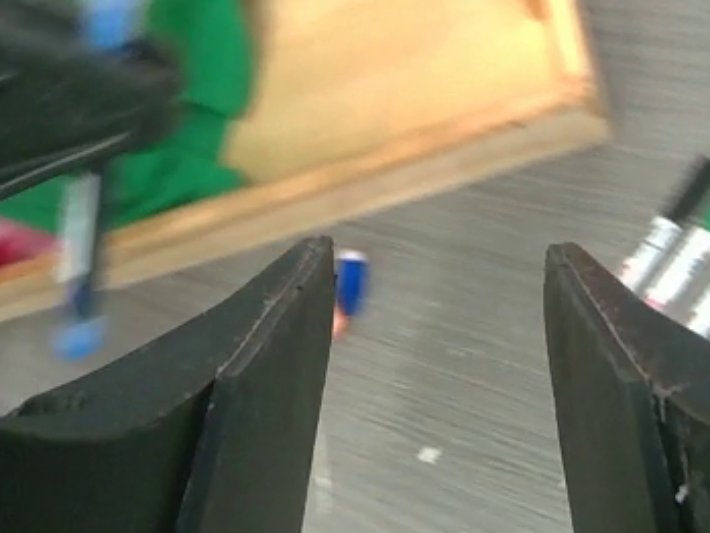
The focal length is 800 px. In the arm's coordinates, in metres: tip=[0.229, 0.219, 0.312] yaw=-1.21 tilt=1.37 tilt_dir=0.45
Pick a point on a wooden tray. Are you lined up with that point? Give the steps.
Wooden tray: at (426, 66)
Spot straight below the gripper: (679, 454)
Gap right in the picture ≈ -0.135 m
Gap up in the picture ≈ 0.255 m
Picture right, in the arm's axes = (cos(yaw), sin(yaw)) = (cos(-1.21), sin(-1.21)) = (0.353, -0.936)
Picture up, in the arm's axes = (-sin(yaw), cos(yaw)) = (0.936, 0.353)
Move = gap right · picture right + gap up · picture up = -0.135 · (0.353, -0.936) + 0.255 · (0.936, 0.353) = (0.191, 0.216) m
Target = tip + move = (0.229, 0.219) + (0.191, 0.216) = (0.420, 0.435) m
Distance to move = √(0.191² + 0.216²) = 0.288 m
Lined up (within 0.02 m)? 0.288 ≥ 0.02, so no
